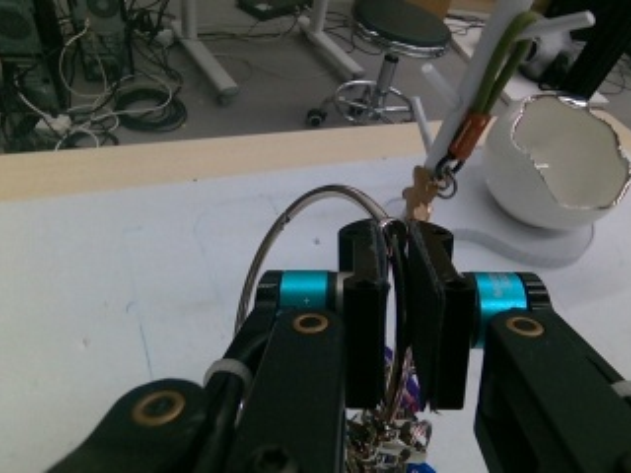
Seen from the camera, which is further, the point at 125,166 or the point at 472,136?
the point at 125,166

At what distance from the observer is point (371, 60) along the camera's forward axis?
1998mm

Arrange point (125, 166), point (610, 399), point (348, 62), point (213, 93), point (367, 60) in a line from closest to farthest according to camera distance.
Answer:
point (610, 399) → point (125, 166) → point (213, 93) → point (348, 62) → point (367, 60)

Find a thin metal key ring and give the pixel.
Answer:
[298,217]

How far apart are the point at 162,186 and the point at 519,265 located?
0.33 meters

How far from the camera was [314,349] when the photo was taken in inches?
2.54

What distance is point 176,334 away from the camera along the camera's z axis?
0.962ft

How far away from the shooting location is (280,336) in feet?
0.22

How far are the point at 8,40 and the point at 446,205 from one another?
4.488 feet

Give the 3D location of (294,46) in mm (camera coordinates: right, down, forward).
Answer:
(-92, -880, 1988)

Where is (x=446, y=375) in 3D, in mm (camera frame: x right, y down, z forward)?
(25, 27, 80)

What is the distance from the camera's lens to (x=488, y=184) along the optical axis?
0.40 m

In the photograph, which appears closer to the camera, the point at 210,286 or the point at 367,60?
the point at 210,286

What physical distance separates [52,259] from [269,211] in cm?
16.3

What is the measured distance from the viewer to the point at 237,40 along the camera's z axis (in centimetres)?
191.6

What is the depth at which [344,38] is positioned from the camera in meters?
2.11

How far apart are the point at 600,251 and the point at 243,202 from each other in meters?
0.37

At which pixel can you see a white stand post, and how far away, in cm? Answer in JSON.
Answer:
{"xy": [456, 127], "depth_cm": 29.4}

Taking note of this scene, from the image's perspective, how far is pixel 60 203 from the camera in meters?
0.35

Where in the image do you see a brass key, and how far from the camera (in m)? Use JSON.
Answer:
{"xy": [419, 198], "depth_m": 0.339}
